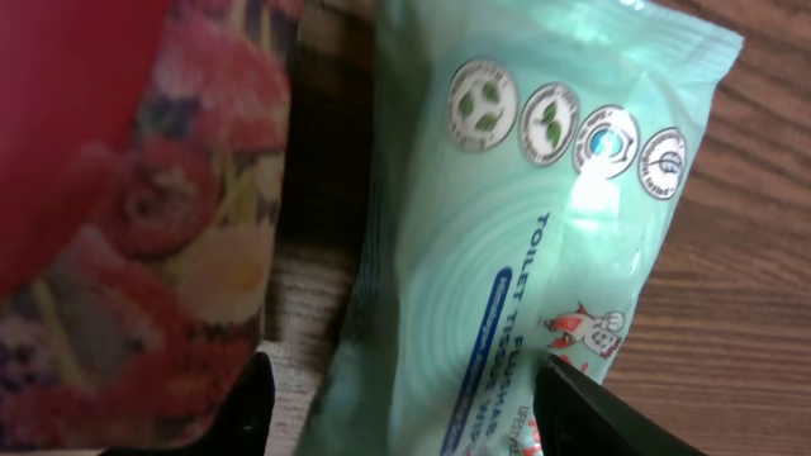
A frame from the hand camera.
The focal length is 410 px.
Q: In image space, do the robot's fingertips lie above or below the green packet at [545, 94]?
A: Below.
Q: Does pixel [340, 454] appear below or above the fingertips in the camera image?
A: Below.
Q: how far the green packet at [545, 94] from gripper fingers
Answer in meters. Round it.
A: Around 0.07 meters.
